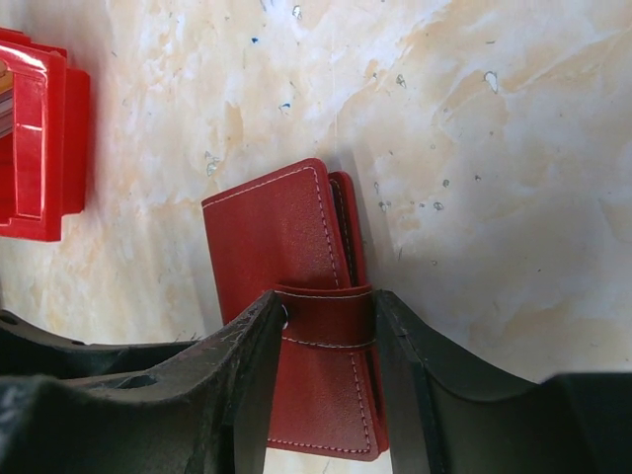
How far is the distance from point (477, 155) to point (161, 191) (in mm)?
185

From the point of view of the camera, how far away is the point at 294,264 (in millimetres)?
156

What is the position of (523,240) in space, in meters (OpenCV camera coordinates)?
(0.059, 0.001, 0.118)

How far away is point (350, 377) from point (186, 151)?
148mm

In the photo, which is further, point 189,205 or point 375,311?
point 189,205

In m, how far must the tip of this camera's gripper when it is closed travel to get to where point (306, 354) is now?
0.02

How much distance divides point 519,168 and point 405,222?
4.1 cm

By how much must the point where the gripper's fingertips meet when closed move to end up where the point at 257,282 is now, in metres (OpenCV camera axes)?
(-0.028, -0.003, 0.020)

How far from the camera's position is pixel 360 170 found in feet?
0.50

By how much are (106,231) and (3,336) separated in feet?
0.42

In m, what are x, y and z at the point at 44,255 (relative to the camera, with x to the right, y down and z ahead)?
(-0.248, 0.017, 0.405)

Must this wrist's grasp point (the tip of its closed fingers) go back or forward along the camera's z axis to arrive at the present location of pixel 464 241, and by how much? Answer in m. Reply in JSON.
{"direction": "back", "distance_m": 0.019}

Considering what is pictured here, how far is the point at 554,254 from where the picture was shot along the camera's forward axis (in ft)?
0.37

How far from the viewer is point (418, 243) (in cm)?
14.1

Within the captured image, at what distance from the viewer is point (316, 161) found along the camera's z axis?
14.8 centimetres

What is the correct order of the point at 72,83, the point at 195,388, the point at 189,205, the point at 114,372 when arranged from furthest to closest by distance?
1. the point at 72,83
2. the point at 189,205
3. the point at 114,372
4. the point at 195,388

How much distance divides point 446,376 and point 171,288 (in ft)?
0.69

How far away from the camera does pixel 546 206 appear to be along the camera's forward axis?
11.3 centimetres

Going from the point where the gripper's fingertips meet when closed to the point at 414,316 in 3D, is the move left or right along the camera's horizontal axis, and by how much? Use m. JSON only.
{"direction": "right", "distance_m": 0.022}

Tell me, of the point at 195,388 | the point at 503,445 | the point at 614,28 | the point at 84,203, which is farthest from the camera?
the point at 84,203

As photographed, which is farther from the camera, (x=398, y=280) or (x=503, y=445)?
(x=398, y=280)

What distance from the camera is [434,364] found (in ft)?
0.27

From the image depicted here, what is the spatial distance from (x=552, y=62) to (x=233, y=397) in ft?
0.37

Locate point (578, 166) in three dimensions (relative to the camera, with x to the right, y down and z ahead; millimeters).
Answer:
(68, -18, 107)

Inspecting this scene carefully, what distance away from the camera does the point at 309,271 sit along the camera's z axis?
0.15 metres

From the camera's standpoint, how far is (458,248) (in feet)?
0.43

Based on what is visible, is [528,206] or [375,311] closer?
[528,206]
